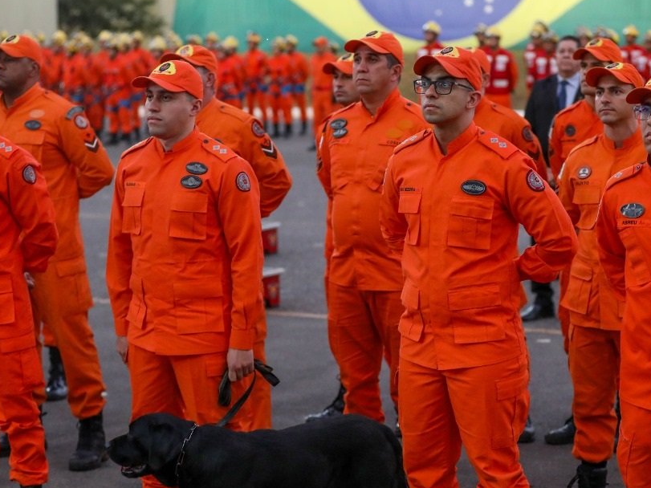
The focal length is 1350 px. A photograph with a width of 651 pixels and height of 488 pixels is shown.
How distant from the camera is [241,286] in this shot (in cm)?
607

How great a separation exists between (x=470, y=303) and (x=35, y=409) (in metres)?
2.28

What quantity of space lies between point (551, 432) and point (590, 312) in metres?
1.79

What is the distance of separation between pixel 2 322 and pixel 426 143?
7.29 ft

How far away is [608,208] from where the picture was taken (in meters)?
5.36

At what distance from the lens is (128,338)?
6346mm

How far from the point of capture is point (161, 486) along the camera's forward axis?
6222mm

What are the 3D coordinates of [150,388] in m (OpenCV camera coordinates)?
(-0.80, 0.66, 6.22)

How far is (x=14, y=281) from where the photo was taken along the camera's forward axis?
660cm

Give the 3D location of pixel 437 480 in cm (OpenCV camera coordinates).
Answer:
(47, 99, 568)

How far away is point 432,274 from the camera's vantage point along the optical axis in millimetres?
5572

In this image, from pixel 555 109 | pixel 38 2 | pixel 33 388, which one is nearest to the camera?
pixel 33 388

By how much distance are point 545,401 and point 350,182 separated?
2.40 meters

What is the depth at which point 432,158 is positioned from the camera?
5685 mm

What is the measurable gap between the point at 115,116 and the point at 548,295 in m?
18.1

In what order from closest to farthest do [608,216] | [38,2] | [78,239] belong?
[608,216] < [78,239] < [38,2]

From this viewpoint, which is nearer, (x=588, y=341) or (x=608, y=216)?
(x=608, y=216)

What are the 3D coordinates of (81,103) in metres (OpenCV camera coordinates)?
(-5.01, -2.90, 28.08)

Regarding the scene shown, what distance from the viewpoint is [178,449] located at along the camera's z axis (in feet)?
17.6

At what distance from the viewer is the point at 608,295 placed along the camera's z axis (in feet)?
21.2

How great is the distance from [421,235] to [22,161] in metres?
2.11

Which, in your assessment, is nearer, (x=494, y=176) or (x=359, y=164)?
(x=494, y=176)

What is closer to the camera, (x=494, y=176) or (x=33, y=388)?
(x=494, y=176)
